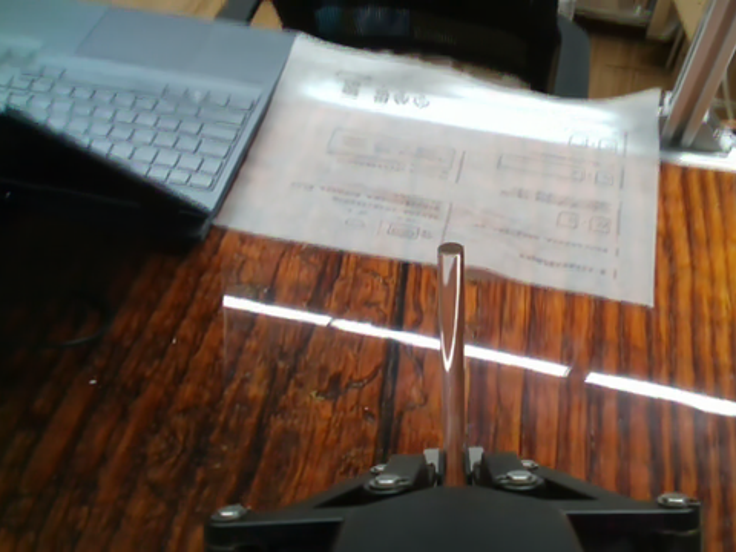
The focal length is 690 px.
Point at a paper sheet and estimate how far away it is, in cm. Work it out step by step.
Position in the image: (408, 158)
Edge pixels: (260, 129), (656, 198)
Apparent size = √((656 − 260)² + (198 − 129)²) = 402 px
Actual size ≈ 34.4 cm
Distance from the camera = focal length × actual size ÷ apparent size = 690 × 34.4 ÷ 402 = 59.0 cm
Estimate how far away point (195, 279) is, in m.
0.511
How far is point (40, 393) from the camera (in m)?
0.454
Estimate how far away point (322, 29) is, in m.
1.255
